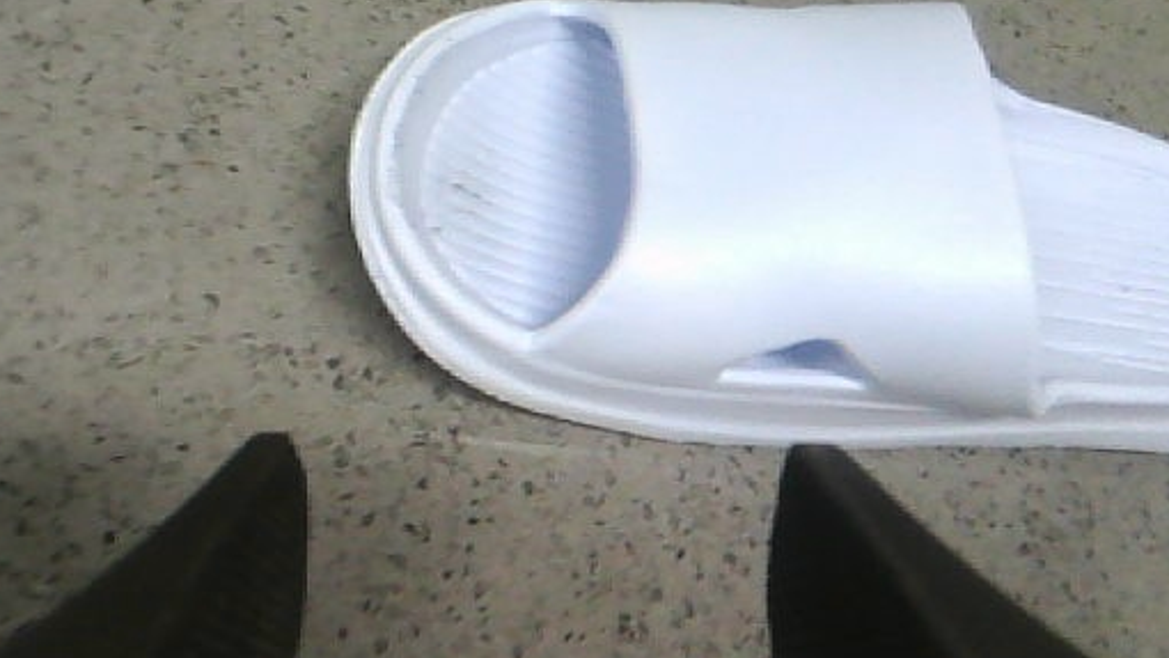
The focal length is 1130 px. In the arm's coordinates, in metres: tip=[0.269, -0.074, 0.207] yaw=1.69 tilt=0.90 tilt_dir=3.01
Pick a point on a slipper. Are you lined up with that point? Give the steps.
Slipper: at (675, 221)
Spot straight below the gripper: (356, 637)
Error right in the picture: about 0.042 m
Error up in the picture: about 0.068 m
Picture right, in the arm's axes = (cos(yaw), sin(yaw)) = (cos(1.69), sin(1.69)) = (-0.119, 0.993)
Picture up, in the arm's axes = (-sin(yaw), cos(yaw)) = (-0.993, -0.119)
Move = error right * picture right + error up * picture up = 0.042 * (-0.119, 0.993) + 0.068 * (-0.993, -0.119) = (-0.073, 0.034) m
Target = tip + move = (0.269, -0.074) + (-0.073, 0.034) = (0.196, -0.040) m
Length of the move = sqrt((-0.073)^2 + 0.034^2) = 0.081 m
Lined up (within 0.02 m)? 0.081 >= 0.02, so no
